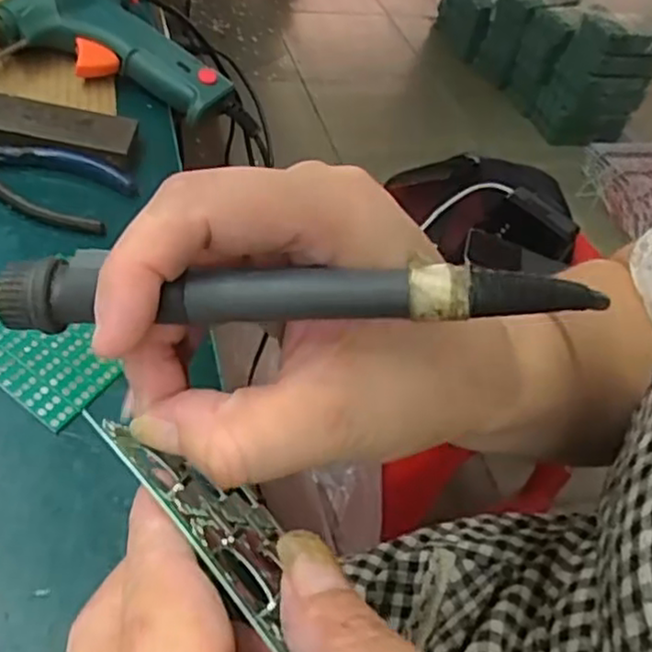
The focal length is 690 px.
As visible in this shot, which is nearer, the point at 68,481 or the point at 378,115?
the point at 68,481

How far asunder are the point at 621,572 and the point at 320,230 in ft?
0.448

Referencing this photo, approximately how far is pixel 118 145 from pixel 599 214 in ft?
5.463

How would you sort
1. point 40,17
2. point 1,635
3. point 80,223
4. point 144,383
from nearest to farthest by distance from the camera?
1. point 144,383
2. point 1,635
3. point 80,223
4. point 40,17

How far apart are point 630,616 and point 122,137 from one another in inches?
11.93

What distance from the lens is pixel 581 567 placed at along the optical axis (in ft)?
1.000

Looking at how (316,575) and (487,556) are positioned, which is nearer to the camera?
(316,575)

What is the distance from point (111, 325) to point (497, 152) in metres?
1.954

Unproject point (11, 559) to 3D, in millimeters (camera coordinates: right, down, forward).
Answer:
(-110, 81, 239)

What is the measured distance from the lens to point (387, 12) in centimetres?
235.1

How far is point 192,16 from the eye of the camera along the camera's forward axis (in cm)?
193.3

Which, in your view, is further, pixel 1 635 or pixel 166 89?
pixel 166 89

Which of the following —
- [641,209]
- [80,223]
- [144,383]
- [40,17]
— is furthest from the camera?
[641,209]

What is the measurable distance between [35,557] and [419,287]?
17.1cm

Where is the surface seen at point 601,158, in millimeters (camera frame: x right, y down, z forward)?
(696, -442, 1860)

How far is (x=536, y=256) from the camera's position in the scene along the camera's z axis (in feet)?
2.490

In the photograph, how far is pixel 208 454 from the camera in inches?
6.70

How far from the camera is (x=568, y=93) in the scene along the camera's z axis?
74.34 inches

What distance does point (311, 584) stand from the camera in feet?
0.516

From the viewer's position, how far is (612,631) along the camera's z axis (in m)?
0.223

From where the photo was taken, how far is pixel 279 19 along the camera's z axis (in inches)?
82.57

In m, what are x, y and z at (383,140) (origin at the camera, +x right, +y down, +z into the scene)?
(0.157, -0.526, 1.925)

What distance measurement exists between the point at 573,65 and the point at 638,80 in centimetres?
19.8
